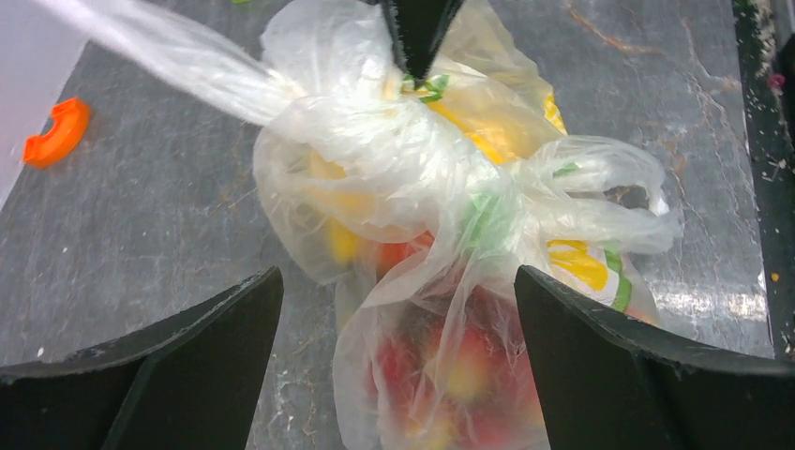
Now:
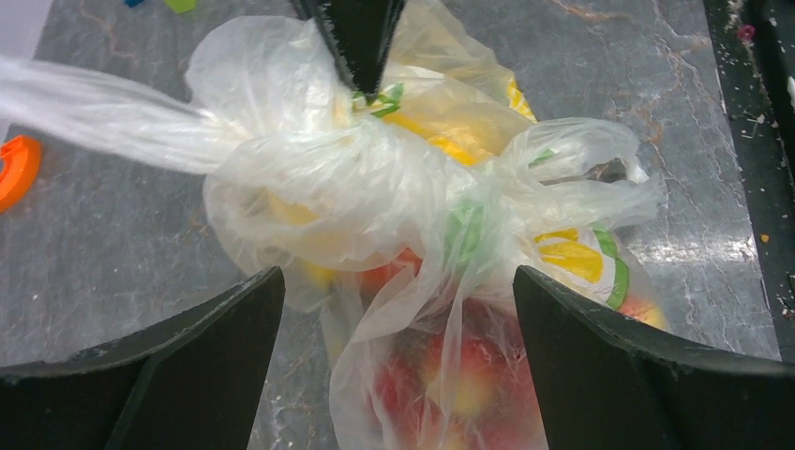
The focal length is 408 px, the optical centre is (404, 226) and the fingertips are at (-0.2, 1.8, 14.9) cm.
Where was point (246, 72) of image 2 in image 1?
[314, 39]
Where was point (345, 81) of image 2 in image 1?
[399, 63]
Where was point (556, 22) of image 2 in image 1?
[594, 50]
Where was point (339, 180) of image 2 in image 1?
[376, 148]
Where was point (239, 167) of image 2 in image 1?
[292, 120]
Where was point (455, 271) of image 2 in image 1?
[464, 254]
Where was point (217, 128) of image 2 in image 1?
[279, 88]
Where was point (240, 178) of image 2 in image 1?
[290, 132]
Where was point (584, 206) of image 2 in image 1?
[598, 224]
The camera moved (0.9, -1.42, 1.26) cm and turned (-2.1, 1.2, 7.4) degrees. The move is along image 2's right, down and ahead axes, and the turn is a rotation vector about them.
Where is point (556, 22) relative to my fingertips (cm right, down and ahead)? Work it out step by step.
In image 1: (594, 50)
Lens distortion: small, but there's too little parallax to triangulate reliably
Depth ≈ 30.5 cm
Right of the camera ≈ 11.5 cm
Down from the camera ≈ -15.5 cm
Offset = (right, down, depth) − fingertips = (11.5, -15.5, 30.5) − (-0.2, 1.8, 14.9) = (11.7, -17.3, 15.6) cm
Would closing now pinch that exact spot? no
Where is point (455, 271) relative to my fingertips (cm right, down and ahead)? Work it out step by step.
In image 1: (464, 254)
Lens distortion: small
Corrected for the turn = (464, 254) rotated by (2.1, -1.2, -7.4) degrees = (457, 232)
Parallax in y = 232 − 271 = -39 px
Pixels from centre = 232 − 226 = 6 px
Depth = (focal length × move down − pixels from centre × move ahead) ÷ parallax = (408 × (-1.42) − 6 × 1.26) ÷ (-39) = (-579.36 − 7.56) ÷ (-39) = -586.92 ÷ (-39) = 15.0 cm
Right of the camera = (x − centre x) × depth ÷ focal length = (455 − 404) × 15.0 ÷ 408 = 1.9 cm
Down from the camera = (y − centre y) × depth ÷ focal length = (271 − 226) × 15.0 ÷ 408 = 1.7 cm
Offset = (right, down, depth) − fingertips = (1.9, 1.7, 15.0) − (-0.2, 1.8, 14.9) = (2.1, -0.1, 0.1) cm
Would closing now pinch that exact spot? maybe
